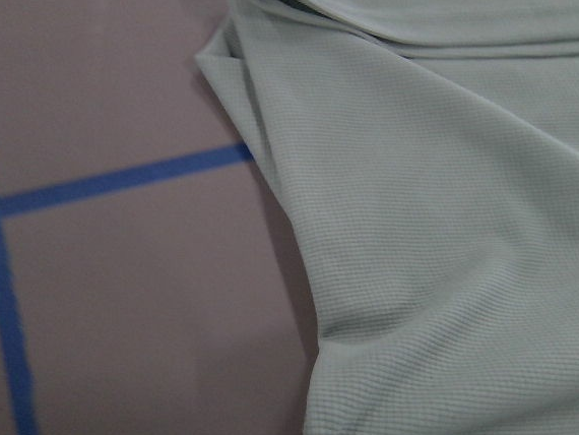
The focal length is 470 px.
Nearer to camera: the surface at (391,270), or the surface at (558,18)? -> surface at (391,270)
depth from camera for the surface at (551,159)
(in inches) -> 9.3
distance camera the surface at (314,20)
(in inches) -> 10.8
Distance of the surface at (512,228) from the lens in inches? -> 9.1
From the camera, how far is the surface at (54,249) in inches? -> 8.7
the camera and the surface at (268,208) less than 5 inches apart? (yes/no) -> no
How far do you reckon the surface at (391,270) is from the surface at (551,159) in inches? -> 4.0
